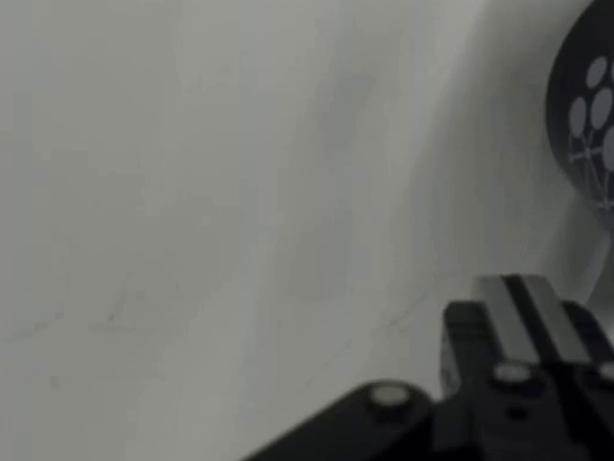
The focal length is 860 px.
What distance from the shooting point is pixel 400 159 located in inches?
10.07

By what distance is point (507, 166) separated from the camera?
25.9 cm

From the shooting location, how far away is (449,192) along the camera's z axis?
10.32 inches

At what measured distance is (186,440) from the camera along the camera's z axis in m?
0.30

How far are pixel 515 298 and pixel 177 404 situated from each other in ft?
0.54

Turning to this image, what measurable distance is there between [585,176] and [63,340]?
0.17 m

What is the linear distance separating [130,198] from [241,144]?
1.44 inches

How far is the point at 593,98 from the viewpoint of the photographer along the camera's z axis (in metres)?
0.21

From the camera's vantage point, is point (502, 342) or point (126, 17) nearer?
point (502, 342)

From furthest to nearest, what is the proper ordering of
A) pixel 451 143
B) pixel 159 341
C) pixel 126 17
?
pixel 159 341 → pixel 451 143 → pixel 126 17

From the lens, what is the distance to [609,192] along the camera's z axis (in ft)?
0.66

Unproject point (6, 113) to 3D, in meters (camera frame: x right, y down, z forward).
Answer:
(-0.081, -0.032, 0.241)

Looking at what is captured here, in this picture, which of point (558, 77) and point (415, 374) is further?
point (415, 374)

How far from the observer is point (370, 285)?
0.28m

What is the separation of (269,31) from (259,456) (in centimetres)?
15.2

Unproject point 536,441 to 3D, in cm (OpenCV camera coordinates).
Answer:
(2.8, 2.6, 10.5)

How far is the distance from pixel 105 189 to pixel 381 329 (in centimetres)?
9.9

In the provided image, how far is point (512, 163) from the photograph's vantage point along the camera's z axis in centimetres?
25.9

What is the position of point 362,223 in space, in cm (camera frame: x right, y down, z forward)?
(1.7, -0.2, 26.5)

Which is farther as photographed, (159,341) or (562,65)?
(159,341)

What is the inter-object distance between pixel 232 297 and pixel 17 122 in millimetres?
82

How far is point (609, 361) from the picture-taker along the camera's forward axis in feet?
0.45

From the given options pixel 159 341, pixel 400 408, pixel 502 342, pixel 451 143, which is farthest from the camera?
pixel 159 341
